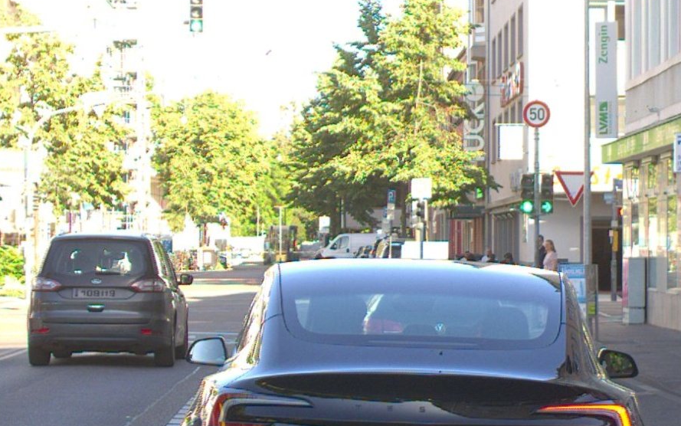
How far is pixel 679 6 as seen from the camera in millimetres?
51711

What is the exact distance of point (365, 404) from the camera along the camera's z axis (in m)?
9.03

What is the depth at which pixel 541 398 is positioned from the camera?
9007 mm

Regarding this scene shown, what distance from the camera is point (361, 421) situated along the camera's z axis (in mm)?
8896

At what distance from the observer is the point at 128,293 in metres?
32.5
